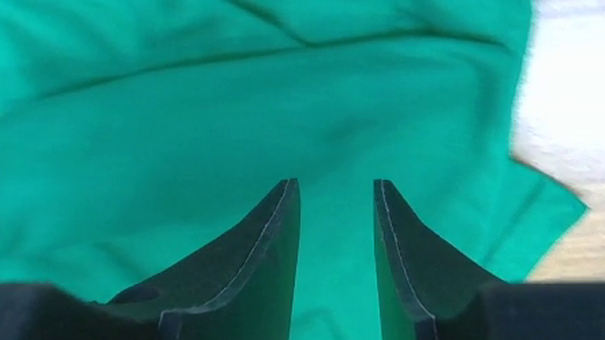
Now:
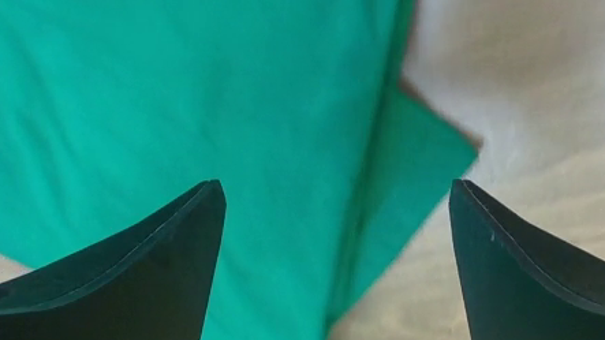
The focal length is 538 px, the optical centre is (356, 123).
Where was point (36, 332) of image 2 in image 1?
on the gripper
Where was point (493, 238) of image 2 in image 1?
on the gripper
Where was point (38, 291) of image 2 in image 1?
on the gripper
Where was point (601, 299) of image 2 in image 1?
on the gripper
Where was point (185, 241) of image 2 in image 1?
on the gripper
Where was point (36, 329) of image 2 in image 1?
on the gripper
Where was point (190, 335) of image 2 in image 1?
on the gripper
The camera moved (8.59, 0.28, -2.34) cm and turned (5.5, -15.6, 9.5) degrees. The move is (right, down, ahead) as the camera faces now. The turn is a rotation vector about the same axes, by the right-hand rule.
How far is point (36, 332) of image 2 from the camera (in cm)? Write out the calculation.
Match in image 1: it moves with the camera, so can't triangulate
Depth ≈ 6.3 cm
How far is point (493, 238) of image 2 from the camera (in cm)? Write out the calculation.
Match in image 1: it moves with the camera, so can't triangulate
Depth ≈ 10.4 cm
